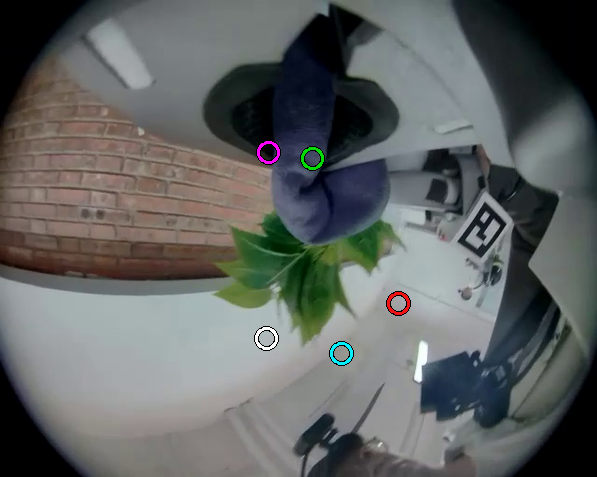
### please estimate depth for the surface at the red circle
Around 257.5 cm.

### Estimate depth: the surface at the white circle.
Around 73.8 cm.

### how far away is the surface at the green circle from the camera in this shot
Around 8.4 cm.

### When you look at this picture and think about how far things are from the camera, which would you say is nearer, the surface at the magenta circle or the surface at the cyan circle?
The surface at the magenta circle.

